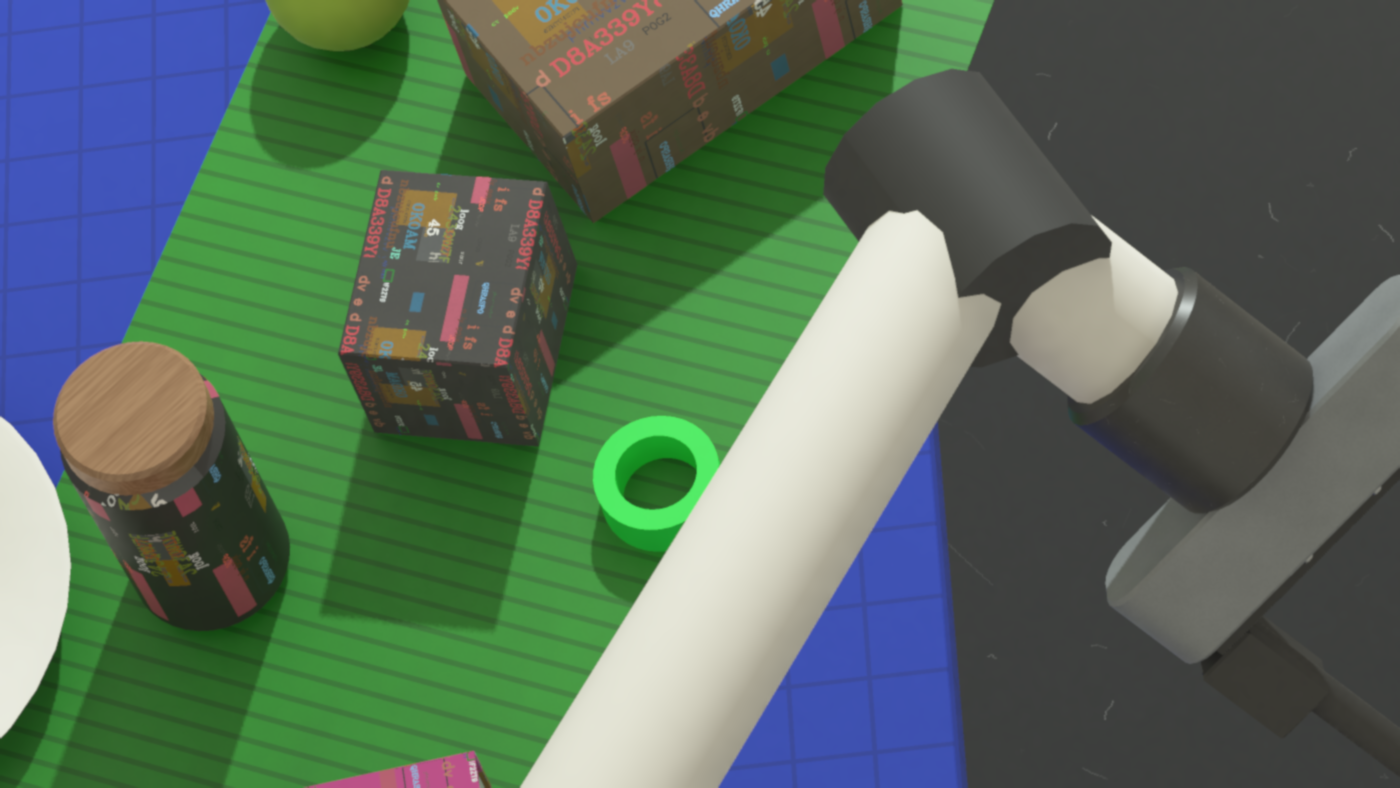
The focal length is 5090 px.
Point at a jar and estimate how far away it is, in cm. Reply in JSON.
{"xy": [171, 486], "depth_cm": 186.5}
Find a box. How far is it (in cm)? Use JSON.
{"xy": [458, 307], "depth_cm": 193.7}
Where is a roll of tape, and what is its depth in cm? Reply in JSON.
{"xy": [637, 453], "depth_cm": 195.9}
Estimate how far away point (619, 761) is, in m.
1.534
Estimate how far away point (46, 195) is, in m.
2.071
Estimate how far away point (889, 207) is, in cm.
165.6
